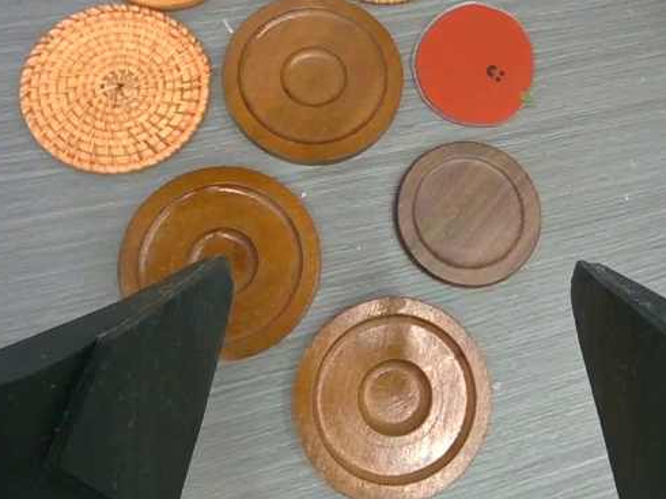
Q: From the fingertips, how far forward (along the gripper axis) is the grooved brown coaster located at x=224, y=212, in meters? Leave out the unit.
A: 0.125
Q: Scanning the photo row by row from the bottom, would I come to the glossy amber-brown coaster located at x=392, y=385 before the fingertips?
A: yes
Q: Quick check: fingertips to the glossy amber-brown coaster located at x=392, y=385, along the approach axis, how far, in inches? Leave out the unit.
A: 1.9
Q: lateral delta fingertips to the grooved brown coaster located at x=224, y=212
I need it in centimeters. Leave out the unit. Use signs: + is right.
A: -10.1
